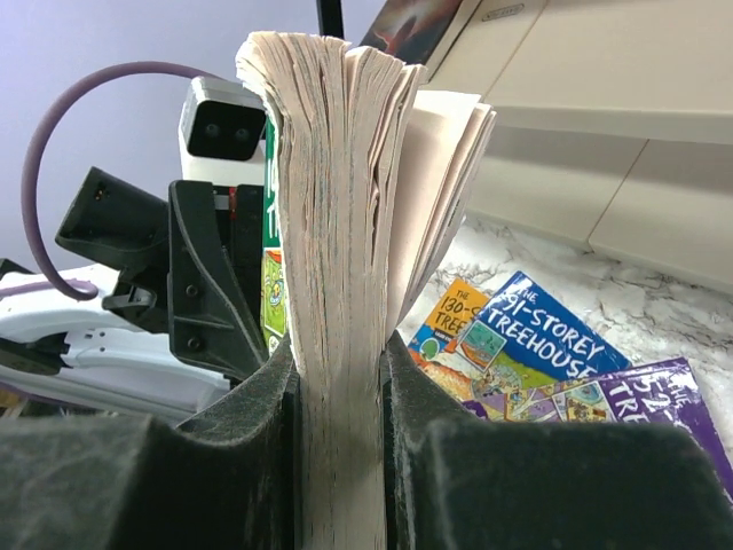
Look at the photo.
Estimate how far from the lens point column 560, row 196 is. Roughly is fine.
49 centimeters
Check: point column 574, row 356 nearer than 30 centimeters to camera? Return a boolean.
False
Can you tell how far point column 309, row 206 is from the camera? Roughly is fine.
10 centimeters
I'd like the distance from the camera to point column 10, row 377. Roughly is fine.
66 centimeters
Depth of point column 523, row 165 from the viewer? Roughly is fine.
54 centimeters
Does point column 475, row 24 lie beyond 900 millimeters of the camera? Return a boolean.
False
